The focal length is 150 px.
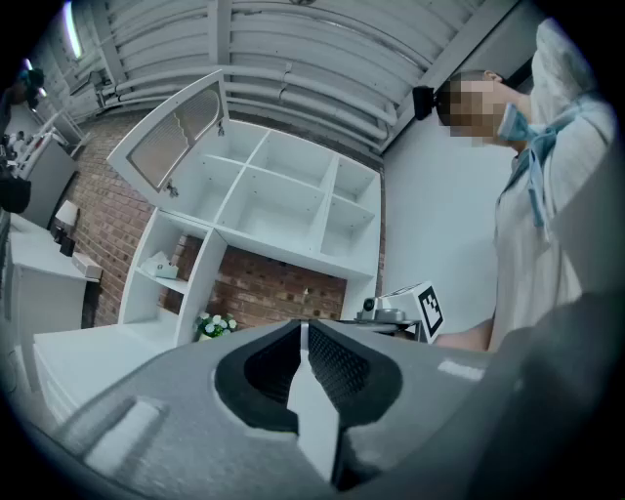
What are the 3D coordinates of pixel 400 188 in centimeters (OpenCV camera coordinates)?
(76.0, -50.0, 107.8)

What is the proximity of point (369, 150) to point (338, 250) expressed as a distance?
4.325ft

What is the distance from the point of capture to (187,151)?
48.0 cm

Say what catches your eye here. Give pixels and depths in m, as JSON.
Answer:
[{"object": "flowers", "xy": [215, 324], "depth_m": 0.507}]

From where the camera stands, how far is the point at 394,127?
109.3 cm

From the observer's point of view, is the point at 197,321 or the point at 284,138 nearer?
the point at 197,321

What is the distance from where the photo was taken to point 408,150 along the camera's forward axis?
1039 mm

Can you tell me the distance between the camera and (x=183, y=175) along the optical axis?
0.51 m

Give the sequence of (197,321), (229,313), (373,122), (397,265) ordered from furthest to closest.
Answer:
(373,122), (397,265), (229,313), (197,321)

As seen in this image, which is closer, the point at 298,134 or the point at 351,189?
the point at 351,189

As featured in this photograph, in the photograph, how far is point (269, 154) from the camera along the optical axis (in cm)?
84.9

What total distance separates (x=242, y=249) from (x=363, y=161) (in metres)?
1.41

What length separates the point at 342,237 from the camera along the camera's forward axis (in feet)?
3.00

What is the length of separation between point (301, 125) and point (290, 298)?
158.7 centimetres

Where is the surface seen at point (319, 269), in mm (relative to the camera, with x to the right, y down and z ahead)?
(48, 105, 740)

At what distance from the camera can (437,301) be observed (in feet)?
0.55

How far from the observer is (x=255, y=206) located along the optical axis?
81.0cm

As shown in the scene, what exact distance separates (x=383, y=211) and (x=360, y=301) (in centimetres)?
90.2
